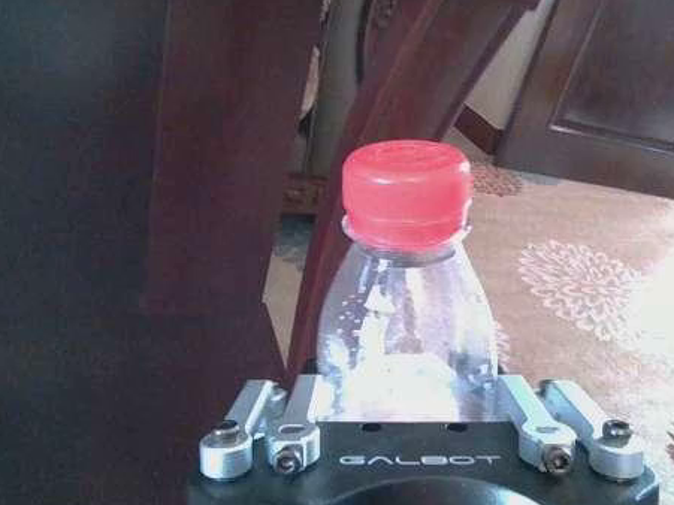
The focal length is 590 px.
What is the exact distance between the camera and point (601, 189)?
6.686 ft

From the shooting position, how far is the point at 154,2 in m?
0.648

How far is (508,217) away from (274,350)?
3.257 feet

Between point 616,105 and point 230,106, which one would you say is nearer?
point 230,106

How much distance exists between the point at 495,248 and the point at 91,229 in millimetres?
1011

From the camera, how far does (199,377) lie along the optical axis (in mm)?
830

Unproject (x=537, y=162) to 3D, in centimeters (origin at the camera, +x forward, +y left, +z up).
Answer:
(199.1, -69.7, 31.5)

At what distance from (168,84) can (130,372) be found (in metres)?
0.386

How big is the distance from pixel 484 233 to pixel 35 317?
1.091 m

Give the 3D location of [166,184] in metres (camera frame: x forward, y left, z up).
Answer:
(0.774, 0.221, 0.089)

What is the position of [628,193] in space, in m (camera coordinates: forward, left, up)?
(2.071, -1.067, 0.216)

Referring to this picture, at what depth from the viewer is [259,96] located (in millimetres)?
740

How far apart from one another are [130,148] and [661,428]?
1017 mm

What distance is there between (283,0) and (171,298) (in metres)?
0.457

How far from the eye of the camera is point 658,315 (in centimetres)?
138.3

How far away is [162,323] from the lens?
2.917ft

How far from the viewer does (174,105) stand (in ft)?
2.339

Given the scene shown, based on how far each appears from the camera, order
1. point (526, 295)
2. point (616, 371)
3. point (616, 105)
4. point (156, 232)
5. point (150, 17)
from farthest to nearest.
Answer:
point (616, 105) → point (526, 295) → point (616, 371) → point (156, 232) → point (150, 17)

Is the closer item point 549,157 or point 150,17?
point 150,17

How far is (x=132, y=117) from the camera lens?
727mm

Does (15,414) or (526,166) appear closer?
(15,414)

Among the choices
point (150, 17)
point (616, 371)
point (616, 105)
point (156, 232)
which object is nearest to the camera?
point (150, 17)

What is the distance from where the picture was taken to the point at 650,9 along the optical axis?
173.3 cm
